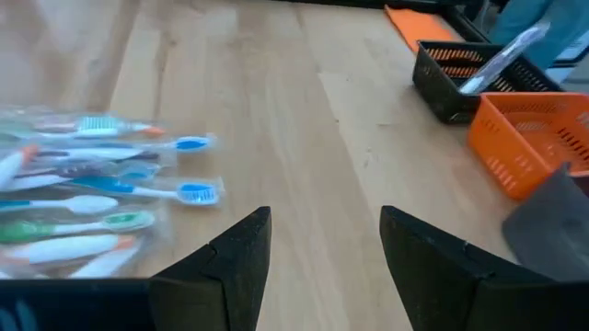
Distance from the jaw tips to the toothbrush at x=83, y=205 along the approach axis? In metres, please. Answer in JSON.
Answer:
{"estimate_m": 0.091}
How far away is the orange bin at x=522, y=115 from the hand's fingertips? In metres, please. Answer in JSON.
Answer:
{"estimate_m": 0.359}
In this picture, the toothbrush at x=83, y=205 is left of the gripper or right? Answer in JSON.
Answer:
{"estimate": "left"}
